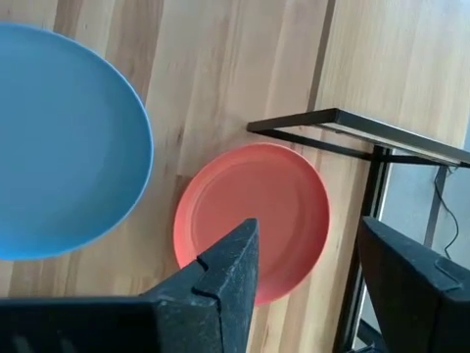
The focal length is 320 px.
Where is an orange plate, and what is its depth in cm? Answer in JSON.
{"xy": [259, 182], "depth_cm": 39.5}
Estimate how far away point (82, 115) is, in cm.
30.8
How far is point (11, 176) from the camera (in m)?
0.29
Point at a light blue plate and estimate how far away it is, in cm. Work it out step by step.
Location: (57, 136)
Edge pixels: (57, 34), (57, 253)
Apparent size = 253 - 34 = 219 px
Actual size ≈ 19.4 cm
Distance = focal length * actual size / apparent size = 320 * 19.4 / 219 = 28.3 cm
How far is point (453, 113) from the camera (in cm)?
33.1
